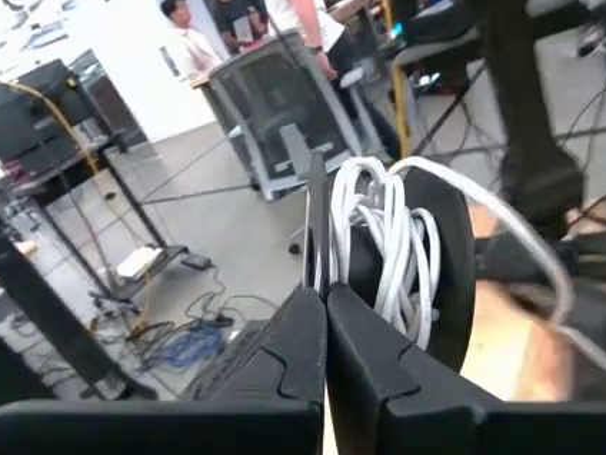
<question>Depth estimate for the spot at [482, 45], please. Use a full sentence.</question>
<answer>The distance from the camera to the spot at [482, 45] is 0.46m.</answer>
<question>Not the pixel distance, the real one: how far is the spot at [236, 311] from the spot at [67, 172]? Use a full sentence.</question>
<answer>The distance from the spot at [236, 311] to the spot at [67, 172] is 1.30m.</answer>
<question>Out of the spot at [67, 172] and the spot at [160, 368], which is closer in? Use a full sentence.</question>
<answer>From the camera's viewpoint, the closer of the spot at [67, 172] and the spot at [160, 368] is the spot at [160, 368].</answer>
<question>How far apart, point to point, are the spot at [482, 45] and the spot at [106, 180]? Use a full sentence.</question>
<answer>As the crow flies, the spot at [482, 45] to the spot at [106, 180] is 2.79m.</answer>
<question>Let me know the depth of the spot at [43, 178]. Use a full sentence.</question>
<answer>The image puts the spot at [43, 178] at a depth of 2.50m.</answer>
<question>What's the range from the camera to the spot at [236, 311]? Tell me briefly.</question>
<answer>The spot at [236, 311] appears at a camera distance of 2.38m.</answer>
